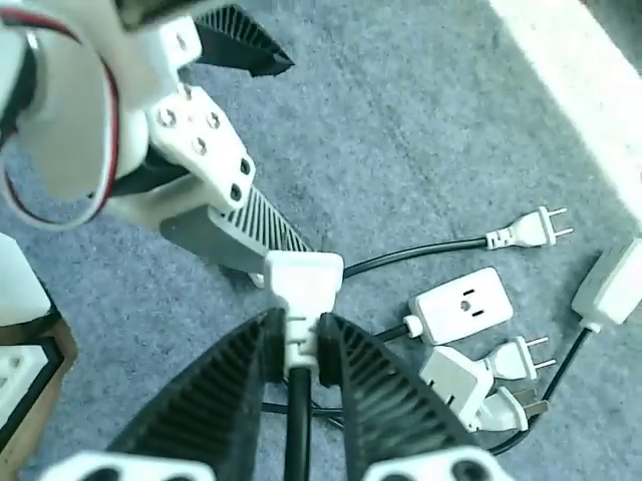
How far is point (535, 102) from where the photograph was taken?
308 millimetres

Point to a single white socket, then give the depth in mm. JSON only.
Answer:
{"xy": [456, 305], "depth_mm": 245}

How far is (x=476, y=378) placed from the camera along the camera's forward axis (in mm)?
217

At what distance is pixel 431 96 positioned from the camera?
296mm

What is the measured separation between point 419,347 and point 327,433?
69 mm

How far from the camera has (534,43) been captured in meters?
0.32

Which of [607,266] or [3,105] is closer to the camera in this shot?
[3,105]

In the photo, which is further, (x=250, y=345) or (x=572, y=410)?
(x=572, y=410)

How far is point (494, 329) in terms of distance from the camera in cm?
26.5

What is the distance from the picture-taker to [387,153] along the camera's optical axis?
0.926 feet

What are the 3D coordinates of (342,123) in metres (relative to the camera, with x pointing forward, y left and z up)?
(0.282, -0.006, 0.073)

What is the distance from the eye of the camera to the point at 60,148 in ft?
0.35

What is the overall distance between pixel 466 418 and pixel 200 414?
17.3cm

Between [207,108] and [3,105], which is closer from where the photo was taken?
[3,105]

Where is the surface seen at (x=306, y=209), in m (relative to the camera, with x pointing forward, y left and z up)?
(0.265, 0.015, 0.018)

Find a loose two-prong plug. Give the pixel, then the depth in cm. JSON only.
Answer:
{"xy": [523, 232], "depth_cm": 27.3}

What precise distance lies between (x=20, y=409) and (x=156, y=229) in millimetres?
143

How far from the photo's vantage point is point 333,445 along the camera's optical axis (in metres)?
0.24

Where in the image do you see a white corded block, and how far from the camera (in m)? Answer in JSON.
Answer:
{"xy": [302, 287], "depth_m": 0.129}

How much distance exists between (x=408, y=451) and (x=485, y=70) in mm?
289

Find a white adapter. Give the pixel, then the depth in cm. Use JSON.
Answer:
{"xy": [611, 287], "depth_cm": 25.7}
